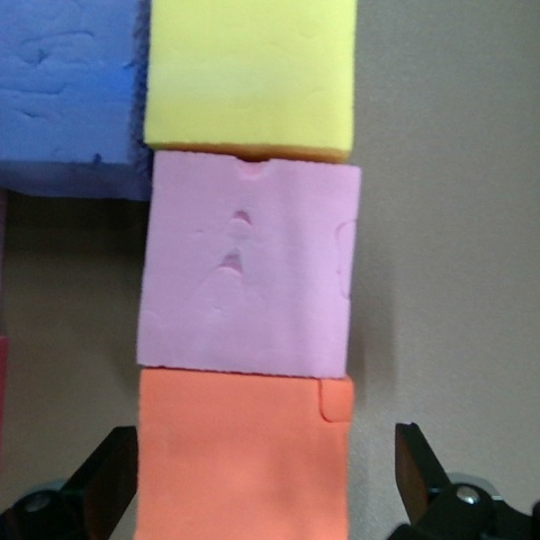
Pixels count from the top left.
Treated as a south-up map, would the pink cube at 246,269 lie to the south of the orange cube at 243,456?
Answer: yes
If someone viewed this photo upside down, would the orange cube at 243,456 look higher than the yellow cube at 251,73 to them?
Answer: yes
Moving your eyes downward from the top of the picture, which do you hit first: the yellow cube at 251,73 or the pink cube at 246,269?
Answer: the yellow cube
